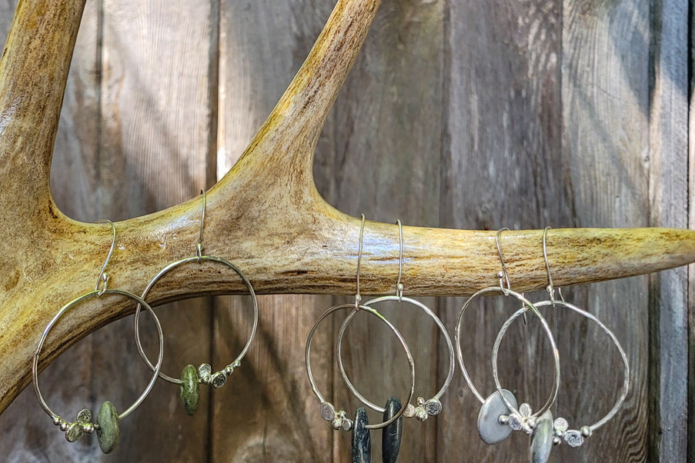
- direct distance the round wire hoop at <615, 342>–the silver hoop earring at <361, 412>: 3 in
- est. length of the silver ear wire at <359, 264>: 1 in
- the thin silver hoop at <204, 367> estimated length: 2 in
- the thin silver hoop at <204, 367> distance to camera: 9 in
